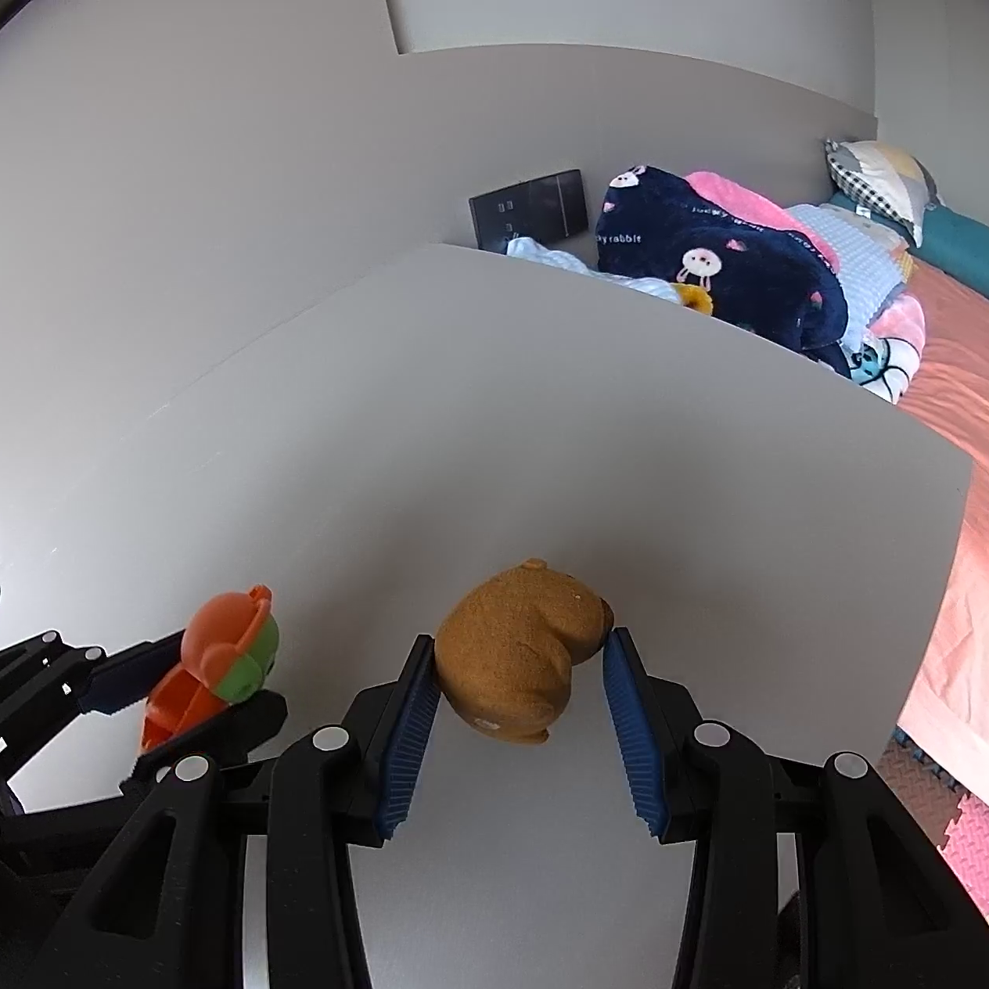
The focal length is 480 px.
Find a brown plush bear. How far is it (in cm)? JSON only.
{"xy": [511, 644], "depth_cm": 10.2}
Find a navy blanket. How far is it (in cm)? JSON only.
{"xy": [767, 280], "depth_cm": 37.5}
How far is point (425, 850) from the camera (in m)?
0.122
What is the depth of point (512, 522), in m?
0.195
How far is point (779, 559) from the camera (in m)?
0.167
